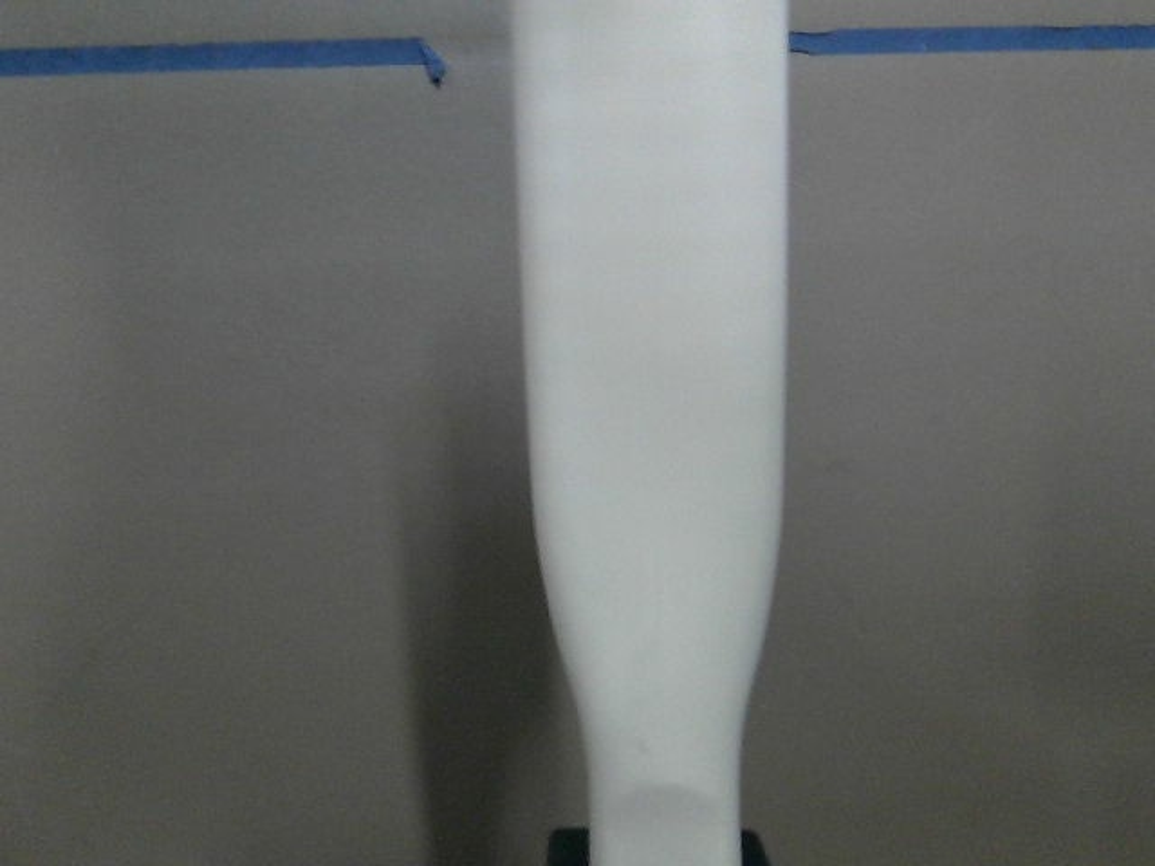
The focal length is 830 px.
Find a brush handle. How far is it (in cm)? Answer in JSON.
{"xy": [652, 103], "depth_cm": 11.1}
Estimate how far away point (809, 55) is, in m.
0.335
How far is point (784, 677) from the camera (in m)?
0.353
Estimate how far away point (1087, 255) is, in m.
0.355
